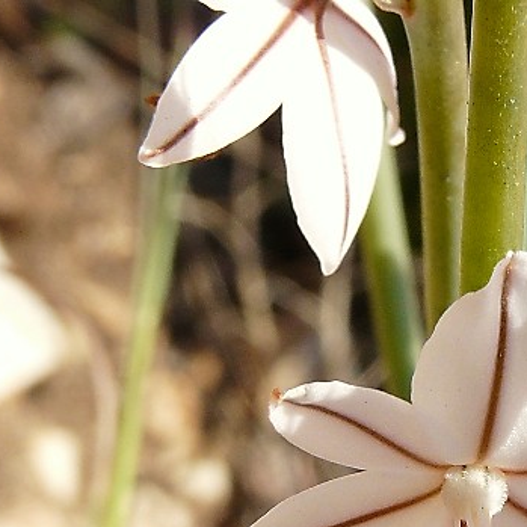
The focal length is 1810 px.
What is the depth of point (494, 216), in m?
0.089
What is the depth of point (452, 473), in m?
0.100
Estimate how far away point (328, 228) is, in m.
0.092
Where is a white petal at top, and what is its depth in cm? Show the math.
Position in the image: (331, 139)
Endpoints: (328, 18), (331, 269)
Size in pixels = √((331 − 328)² + (269 − 18)²) = 251 px
Actual size ≈ 1.3 cm
Distance from the camera = focal length × actual size / size in pixels = 1810 × 1.3 / 251 = 9.4 cm
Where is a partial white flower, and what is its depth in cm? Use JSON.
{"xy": [476, 497], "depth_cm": 9.9}
